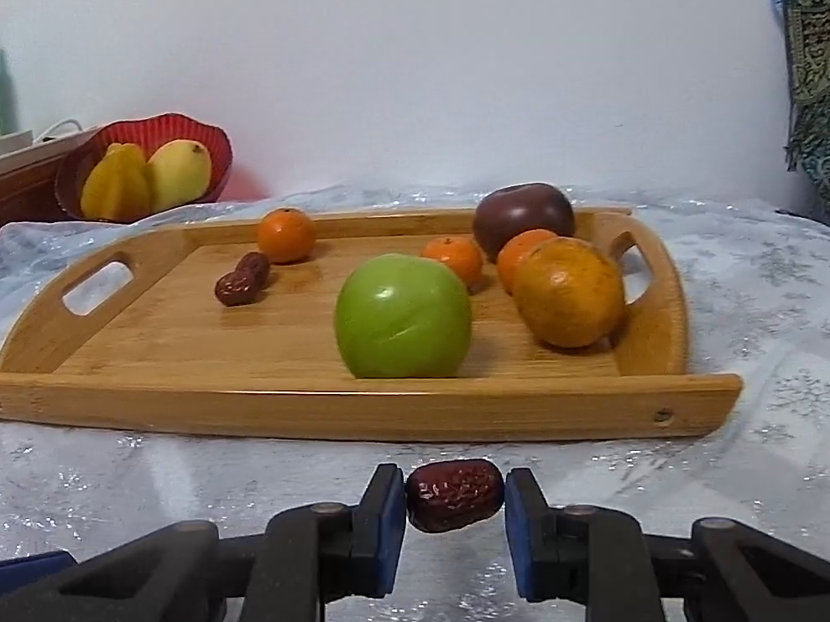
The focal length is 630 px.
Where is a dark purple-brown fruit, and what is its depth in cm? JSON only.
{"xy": [451, 495], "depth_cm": 13.1}
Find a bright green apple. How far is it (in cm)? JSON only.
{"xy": [404, 310], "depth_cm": 24.3}
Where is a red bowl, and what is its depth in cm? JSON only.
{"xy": [152, 132], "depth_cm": 72.8}
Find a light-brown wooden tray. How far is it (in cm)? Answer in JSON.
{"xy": [157, 355], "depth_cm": 31.4}
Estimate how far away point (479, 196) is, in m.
0.622
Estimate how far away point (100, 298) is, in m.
0.383
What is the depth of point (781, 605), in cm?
6.2
